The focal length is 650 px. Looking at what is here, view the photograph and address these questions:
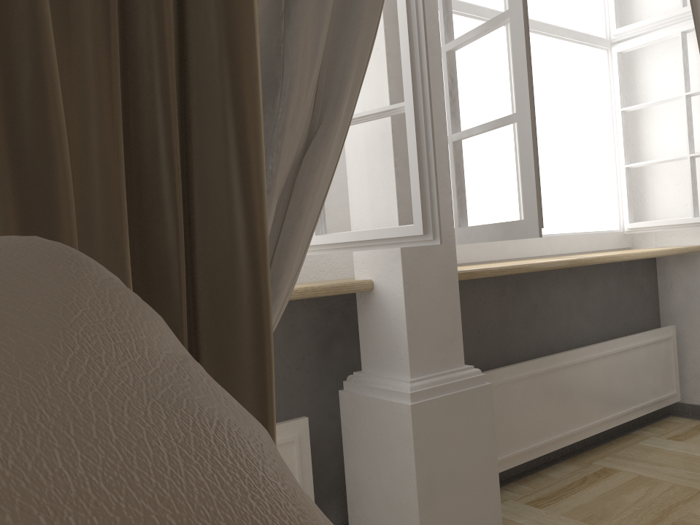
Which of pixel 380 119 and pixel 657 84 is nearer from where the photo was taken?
pixel 380 119

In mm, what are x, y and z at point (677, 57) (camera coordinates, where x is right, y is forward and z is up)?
(1503, 2959, 939)

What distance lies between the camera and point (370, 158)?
1.71 meters

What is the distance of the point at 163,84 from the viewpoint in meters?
0.84

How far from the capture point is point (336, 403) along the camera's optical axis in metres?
1.94

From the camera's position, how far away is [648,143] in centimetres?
309

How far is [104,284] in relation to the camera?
276mm

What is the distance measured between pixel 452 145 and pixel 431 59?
1.00ft

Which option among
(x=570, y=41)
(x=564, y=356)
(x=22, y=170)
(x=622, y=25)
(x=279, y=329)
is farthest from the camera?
(x=622, y=25)

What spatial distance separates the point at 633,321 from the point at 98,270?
3.03 metres

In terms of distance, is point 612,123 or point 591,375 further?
point 612,123

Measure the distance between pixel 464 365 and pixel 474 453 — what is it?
23 cm

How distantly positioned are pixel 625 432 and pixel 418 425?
1.67m

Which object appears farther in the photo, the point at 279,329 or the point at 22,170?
the point at 279,329

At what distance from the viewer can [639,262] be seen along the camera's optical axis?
9.86 feet

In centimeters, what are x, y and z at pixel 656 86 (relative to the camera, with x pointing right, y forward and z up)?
(145, 305, 83)

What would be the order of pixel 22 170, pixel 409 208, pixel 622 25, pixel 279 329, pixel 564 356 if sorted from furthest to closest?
pixel 622 25 → pixel 564 356 → pixel 279 329 → pixel 409 208 → pixel 22 170

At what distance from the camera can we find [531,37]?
284cm

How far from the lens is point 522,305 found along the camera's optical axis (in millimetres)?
2486

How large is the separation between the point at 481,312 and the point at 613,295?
0.87 m

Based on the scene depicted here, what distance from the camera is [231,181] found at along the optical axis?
85 cm

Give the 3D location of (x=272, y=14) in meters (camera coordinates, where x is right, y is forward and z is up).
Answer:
(-0.13, 1.08, 0.41)

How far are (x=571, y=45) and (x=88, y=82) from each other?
270 cm
